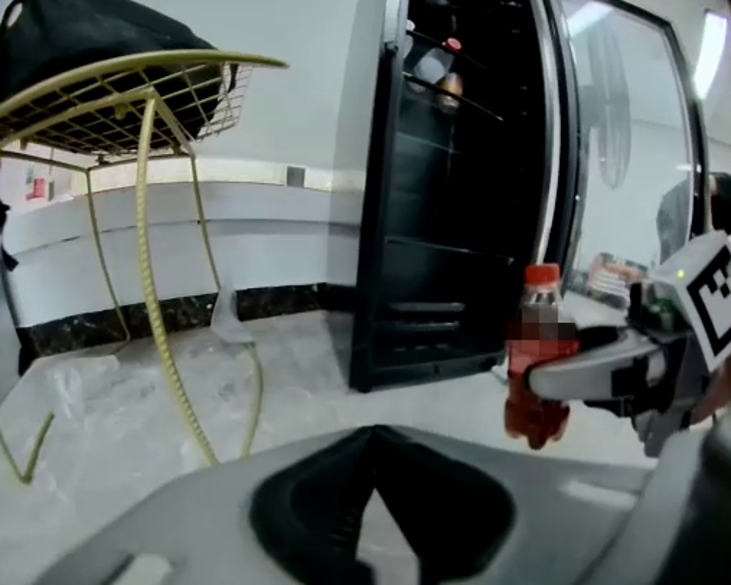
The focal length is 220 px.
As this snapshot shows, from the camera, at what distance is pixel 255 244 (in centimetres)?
59.9

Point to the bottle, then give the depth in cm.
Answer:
(534, 412), 13.1 cm

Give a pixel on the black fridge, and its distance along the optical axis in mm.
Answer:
(459, 170), 571 mm

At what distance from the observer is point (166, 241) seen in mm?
454

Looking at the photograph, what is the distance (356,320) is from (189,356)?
0.426m

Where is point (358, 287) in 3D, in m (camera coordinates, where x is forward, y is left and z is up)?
(0.302, 0.010, 0.007)

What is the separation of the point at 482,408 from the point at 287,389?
371 mm

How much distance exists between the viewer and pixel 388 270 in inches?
19.83

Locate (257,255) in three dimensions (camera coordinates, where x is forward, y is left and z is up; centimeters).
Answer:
(60.8, 31.9, 11.4)

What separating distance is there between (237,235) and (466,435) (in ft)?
2.338

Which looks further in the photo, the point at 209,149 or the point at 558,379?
the point at 209,149

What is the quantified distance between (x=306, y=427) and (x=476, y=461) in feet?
0.989

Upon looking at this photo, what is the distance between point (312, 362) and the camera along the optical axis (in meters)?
0.460

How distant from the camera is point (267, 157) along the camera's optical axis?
2.313 ft

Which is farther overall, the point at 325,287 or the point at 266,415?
the point at 325,287

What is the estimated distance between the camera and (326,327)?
0.641m

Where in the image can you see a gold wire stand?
(111, 98)

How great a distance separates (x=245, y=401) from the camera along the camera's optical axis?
0.319 m

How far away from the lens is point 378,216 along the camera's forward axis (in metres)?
0.276

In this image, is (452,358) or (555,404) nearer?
(555,404)
